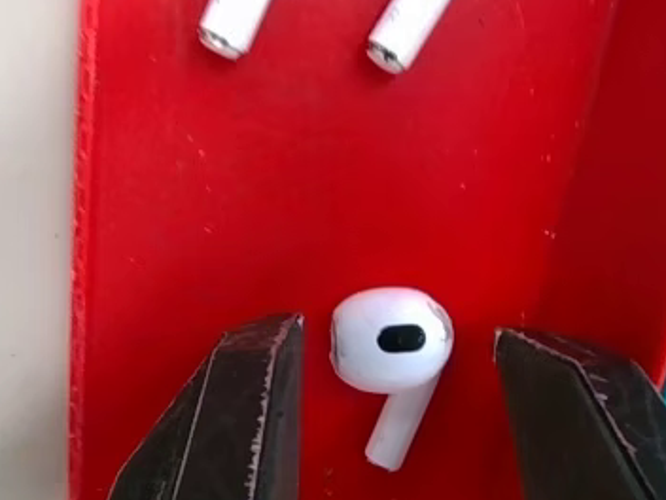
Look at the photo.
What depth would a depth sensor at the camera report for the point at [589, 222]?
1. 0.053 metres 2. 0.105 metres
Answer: 2
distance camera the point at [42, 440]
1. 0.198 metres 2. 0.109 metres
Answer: 2
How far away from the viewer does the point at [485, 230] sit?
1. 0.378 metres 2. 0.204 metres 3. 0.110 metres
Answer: 3
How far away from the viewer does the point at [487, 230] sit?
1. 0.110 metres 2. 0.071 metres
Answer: 1
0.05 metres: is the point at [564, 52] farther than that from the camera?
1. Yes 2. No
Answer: 1
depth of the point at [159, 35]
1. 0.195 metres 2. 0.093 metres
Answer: 2
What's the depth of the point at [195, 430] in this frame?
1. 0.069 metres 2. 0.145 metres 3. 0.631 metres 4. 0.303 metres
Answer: 1
